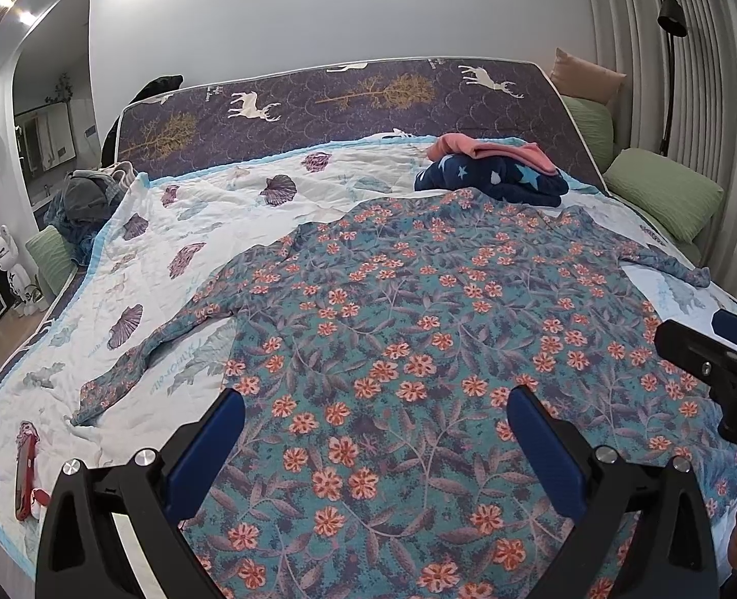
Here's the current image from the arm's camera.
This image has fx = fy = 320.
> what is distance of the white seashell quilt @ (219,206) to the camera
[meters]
Approximately 0.824 meters.
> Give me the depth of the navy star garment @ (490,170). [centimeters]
Approximately 48.0 centimeters.
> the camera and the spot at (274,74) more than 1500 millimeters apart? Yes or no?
No.
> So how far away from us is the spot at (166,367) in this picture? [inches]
Approximately 12.0 inches.
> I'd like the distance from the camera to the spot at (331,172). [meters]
Approximately 0.834 meters.
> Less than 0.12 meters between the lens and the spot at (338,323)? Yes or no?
No.
